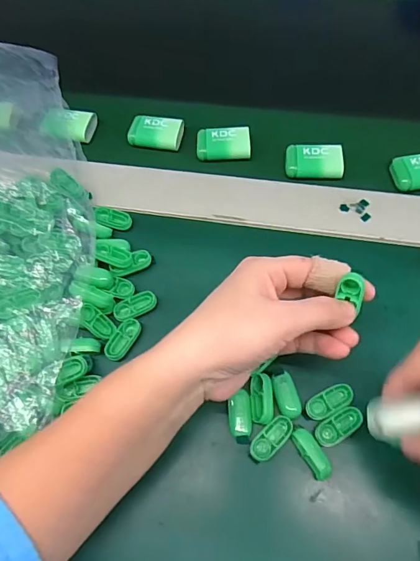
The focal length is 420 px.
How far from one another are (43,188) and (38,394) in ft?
0.502

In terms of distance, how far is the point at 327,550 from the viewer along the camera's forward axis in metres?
0.301

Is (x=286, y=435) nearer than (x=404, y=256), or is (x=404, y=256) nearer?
(x=286, y=435)

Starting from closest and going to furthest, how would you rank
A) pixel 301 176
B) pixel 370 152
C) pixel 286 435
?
pixel 286 435, pixel 301 176, pixel 370 152

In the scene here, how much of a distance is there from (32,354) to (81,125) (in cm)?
23.8

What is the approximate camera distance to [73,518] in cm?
22.6

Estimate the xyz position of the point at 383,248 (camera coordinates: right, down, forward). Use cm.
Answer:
(14.3, -2.7, 35.0)

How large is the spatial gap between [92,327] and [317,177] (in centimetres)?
23.5

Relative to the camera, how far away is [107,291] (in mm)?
328

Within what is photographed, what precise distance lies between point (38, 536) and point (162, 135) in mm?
332

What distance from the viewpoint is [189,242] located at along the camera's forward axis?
364 mm

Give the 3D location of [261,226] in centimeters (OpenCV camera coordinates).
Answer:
(4.5, -4.7, 36.4)

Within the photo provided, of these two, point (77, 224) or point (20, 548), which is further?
point (77, 224)

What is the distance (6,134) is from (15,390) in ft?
0.847

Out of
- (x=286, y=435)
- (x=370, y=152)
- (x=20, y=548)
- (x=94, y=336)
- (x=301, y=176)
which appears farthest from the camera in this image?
(x=370, y=152)

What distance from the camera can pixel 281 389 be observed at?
0.968 ft

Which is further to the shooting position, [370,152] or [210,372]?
[370,152]

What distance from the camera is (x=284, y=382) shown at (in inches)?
11.68

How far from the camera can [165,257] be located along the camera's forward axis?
14.08 inches

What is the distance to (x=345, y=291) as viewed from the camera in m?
0.255

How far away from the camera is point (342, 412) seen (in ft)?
0.945

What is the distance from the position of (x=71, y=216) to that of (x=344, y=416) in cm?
24.7

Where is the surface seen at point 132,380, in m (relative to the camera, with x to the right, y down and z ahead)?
(-0.041, 0.053, 0.223)
